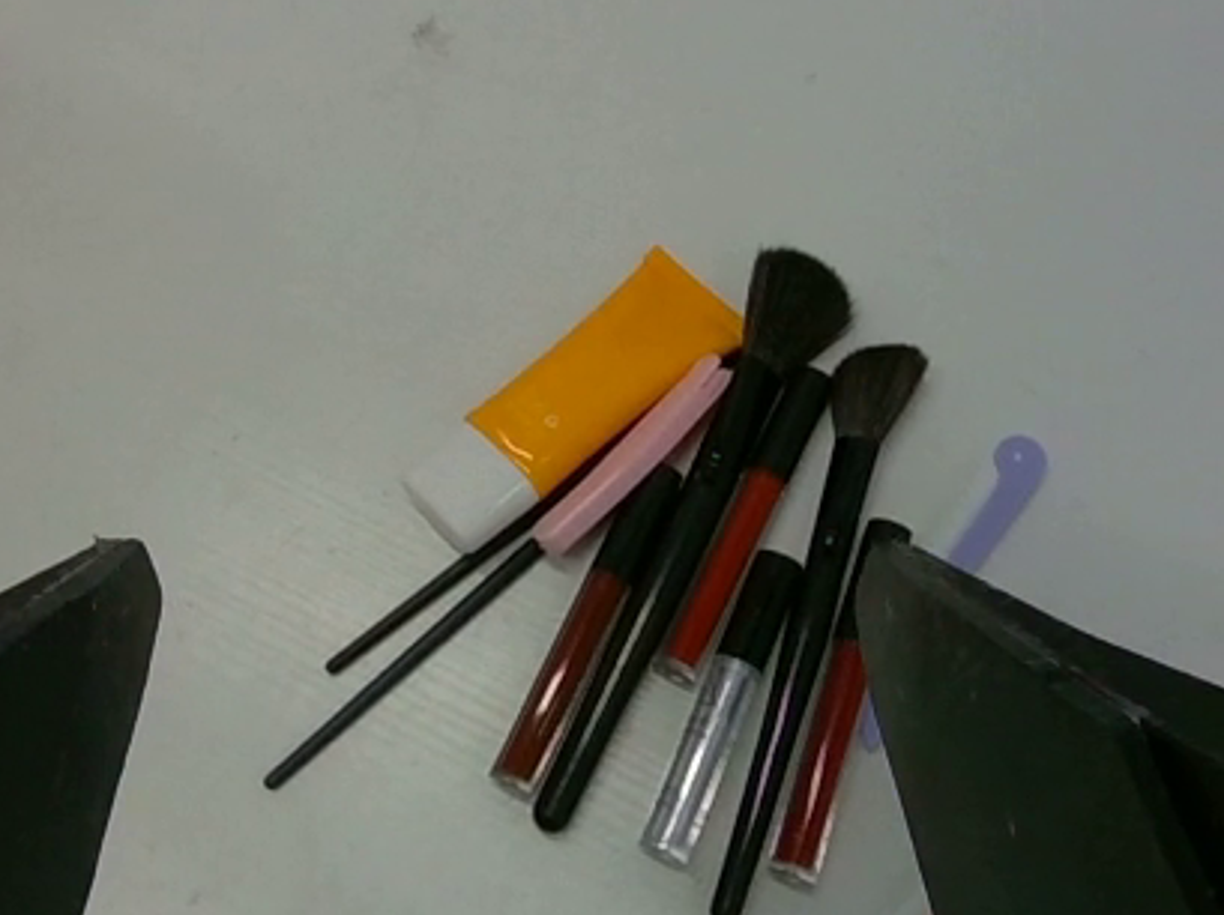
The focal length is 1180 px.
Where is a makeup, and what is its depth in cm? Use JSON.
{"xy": [731, 677], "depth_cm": 32.4}
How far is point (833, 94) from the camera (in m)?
0.412
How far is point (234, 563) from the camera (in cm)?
36.1
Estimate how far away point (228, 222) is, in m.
0.413
